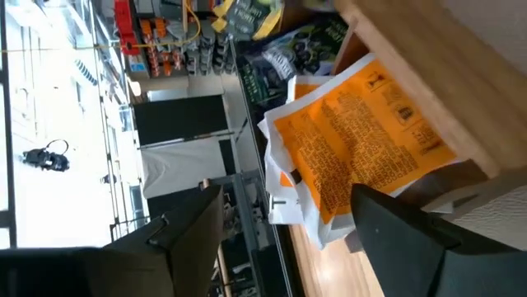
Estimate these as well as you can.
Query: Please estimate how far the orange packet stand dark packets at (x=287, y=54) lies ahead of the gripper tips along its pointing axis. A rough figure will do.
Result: 4 in
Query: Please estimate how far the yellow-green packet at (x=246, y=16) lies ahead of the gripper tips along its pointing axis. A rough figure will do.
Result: 5 in
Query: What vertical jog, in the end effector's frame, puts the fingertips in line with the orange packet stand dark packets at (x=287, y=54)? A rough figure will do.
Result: up: 2 in
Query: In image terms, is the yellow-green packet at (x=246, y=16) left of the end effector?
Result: yep
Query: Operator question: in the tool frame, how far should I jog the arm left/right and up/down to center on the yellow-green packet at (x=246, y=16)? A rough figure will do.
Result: left: 1 in, up: 3 in
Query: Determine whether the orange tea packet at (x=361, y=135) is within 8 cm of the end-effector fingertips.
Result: yep
